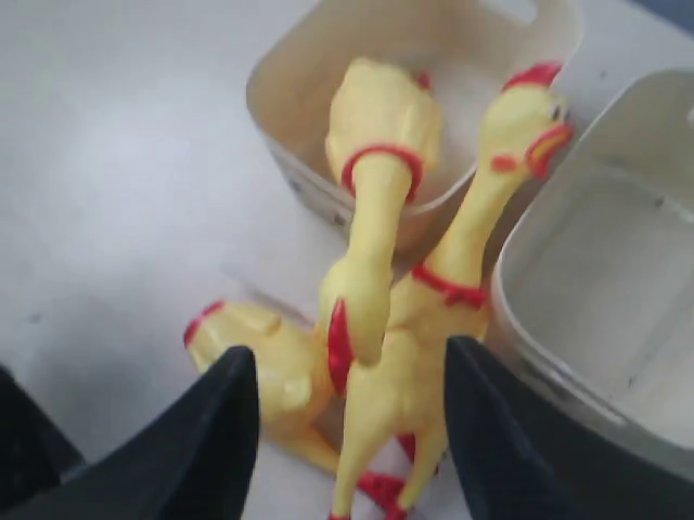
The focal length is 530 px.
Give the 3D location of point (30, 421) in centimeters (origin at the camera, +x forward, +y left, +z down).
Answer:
(44.8, 26.1, 15.3)

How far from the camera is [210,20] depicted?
0.577 meters

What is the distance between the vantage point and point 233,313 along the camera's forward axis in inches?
17.01

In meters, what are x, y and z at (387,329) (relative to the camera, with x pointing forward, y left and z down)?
(0.338, -0.027, 0.058)

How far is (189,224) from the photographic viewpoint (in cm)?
49.6

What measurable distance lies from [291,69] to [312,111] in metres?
0.064

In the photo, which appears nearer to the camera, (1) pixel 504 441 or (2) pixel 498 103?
(1) pixel 504 441

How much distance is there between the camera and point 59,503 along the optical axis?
64 millimetres

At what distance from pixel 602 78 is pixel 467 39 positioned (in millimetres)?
144

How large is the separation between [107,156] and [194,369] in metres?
0.228

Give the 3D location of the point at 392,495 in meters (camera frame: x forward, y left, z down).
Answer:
(0.416, -0.036, 0.199)

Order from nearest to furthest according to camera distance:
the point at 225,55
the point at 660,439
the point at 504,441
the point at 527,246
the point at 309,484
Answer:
the point at 504,441, the point at 660,439, the point at 309,484, the point at 527,246, the point at 225,55

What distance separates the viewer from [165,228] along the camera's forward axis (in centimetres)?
49.6

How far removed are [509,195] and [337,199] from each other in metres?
0.114

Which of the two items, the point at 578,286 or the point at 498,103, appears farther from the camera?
the point at 578,286

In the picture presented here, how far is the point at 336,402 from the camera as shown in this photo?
0.443 metres

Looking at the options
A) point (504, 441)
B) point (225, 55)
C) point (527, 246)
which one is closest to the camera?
point (504, 441)

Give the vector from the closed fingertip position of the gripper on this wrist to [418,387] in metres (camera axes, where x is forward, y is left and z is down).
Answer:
(0.220, -0.045, 0.061)

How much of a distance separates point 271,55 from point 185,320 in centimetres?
23.4

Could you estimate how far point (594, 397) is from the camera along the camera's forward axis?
0.341m

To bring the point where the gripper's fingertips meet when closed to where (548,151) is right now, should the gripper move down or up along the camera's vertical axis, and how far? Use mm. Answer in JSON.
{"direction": "up", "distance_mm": 85}

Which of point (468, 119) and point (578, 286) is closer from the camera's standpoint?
point (578, 286)

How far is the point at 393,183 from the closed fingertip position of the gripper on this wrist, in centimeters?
22.2

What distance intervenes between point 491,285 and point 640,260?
20.1cm

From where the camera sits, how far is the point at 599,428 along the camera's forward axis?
38.5cm

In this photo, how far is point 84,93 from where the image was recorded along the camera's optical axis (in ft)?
1.798

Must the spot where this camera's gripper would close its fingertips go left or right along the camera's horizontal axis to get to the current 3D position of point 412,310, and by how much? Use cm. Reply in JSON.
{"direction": "right", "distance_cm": 4.1}
